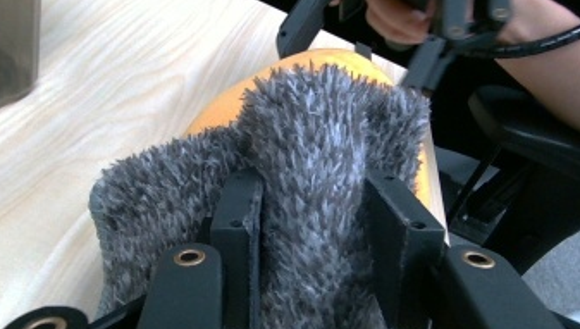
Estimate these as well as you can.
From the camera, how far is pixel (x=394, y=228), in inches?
~3.1 in.
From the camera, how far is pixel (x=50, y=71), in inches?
~9.7 in.
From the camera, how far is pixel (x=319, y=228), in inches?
~3.5 in.
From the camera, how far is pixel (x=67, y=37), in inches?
~11.0 in.
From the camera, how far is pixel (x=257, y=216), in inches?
~3.3 in.
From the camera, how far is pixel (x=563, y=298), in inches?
~52.9 in.
